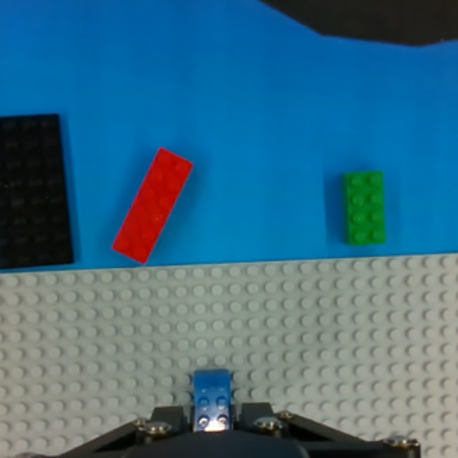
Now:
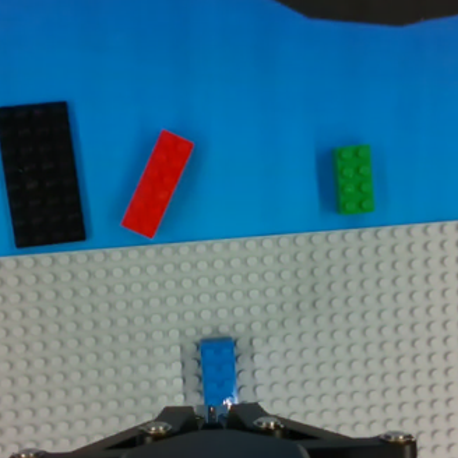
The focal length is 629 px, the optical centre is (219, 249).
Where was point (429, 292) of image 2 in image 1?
[444, 329]
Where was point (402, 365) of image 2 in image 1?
[413, 407]
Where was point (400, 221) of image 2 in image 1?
[414, 251]
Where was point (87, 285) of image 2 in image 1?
[74, 308]
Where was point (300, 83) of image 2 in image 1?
[310, 102]
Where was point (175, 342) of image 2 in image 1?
[166, 373]
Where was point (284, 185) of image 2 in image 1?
[288, 210]
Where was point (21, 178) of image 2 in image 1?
[6, 193]
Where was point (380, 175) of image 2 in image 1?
[392, 204]
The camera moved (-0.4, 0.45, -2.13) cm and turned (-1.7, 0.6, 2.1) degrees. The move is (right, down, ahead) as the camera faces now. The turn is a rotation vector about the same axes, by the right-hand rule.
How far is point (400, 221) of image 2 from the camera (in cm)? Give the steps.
In image 1: (414, 251)
Lens distortion: small
Without the rotation = (414, 251) rotated by (1.7, -0.6, -2.1) degrees = (407, 225)
Shift in x = 407 − 400 = 7 px, too small to triangulate
Depth ≈ 30.7 cm
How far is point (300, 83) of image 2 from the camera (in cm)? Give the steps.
In image 1: (310, 102)
Lens distortion: small
Without the rotation = (310, 102) rotated by (1.7, -0.6, -2.1) degrees = (298, 79)
Shift in y = 79 − 83 = -4 px, too small to triangulate
Depth ≈ 29.6 cm
